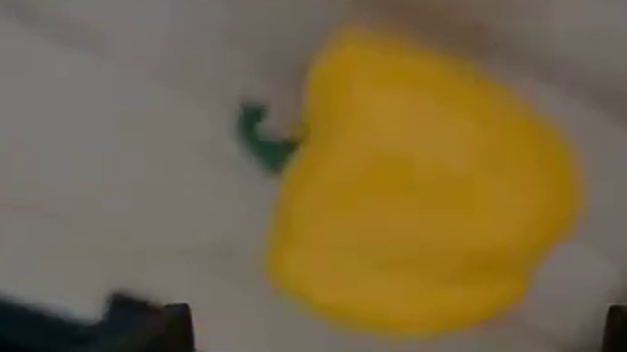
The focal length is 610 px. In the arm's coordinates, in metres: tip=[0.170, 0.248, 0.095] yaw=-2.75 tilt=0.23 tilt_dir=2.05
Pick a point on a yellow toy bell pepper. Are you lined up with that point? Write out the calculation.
Yellow toy bell pepper: pixel (418, 187)
Going straight down, the gripper lands at: (388, 182)
Gap right in the picture ≈ 0.008 m
Gap up in the picture ≈ -0.001 m
Picture right, in the arm's axes = (cos(yaw), sin(yaw)) = (cos(-2.75), sin(-2.75)) = (-0.924, -0.382)
Picture up, in the arm's axes = (-sin(yaw), cos(yaw)) = (0.382, -0.924)
Move = gap right × picture right + gap up × picture up = 0.008 × (-0.924, -0.382) + (-0.001) × (0.382, -0.924) = (-0.008, -0.002) m
Goal = tip + move = (0.170, 0.248) + (-0.008, -0.002) = (0.162, 0.246) m
Distance to move = √((-0.008)² + (-0.002)²) = 0.008 m
Lined up (within 0.02 m)? 0.008 < 0.02, so yes
